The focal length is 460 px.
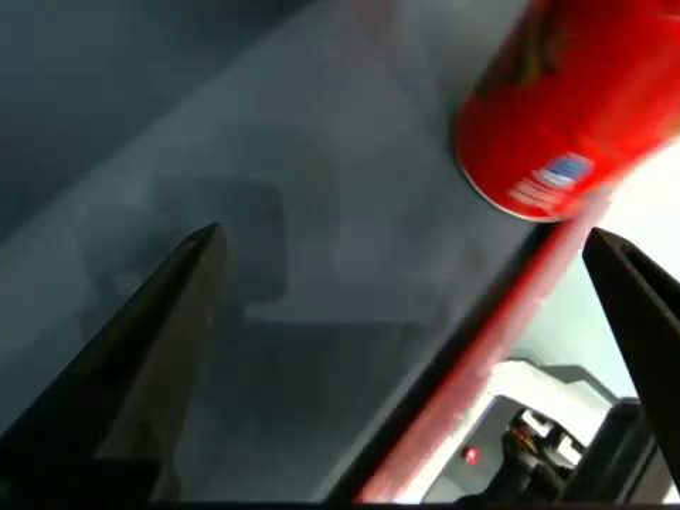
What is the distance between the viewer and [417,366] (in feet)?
0.534

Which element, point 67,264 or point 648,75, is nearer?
point 648,75

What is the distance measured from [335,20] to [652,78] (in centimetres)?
13.9

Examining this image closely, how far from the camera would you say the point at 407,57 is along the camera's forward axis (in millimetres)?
203

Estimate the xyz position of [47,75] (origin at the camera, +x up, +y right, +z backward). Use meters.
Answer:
(0.069, -0.112, -0.187)

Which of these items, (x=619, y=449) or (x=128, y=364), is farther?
(x=619, y=449)

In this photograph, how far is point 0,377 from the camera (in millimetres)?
153

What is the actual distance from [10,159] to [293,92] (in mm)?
106

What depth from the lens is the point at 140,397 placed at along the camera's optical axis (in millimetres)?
80

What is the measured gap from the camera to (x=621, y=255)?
0.108m

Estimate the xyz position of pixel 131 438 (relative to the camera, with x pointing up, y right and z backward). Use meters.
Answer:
(-0.030, -0.034, -0.076)

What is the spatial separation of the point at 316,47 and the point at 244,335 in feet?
0.410

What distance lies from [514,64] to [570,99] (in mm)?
23

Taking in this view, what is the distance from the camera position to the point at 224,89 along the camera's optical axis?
19.2cm

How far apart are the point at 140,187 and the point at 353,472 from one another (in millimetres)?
126

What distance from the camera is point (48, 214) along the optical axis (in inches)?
6.70

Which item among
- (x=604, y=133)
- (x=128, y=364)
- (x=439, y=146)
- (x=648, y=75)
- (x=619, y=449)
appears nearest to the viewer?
(x=128, y=364)

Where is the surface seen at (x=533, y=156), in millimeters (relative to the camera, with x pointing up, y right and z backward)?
(33, 65, -152)

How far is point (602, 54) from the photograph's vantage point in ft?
0.366

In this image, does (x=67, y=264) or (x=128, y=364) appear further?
(x=67, y=264)

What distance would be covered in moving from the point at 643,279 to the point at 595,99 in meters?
0.052

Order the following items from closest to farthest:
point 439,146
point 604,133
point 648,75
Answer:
point 648,75, point 604,133, point 439,146

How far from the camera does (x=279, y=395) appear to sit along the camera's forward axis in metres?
0.157
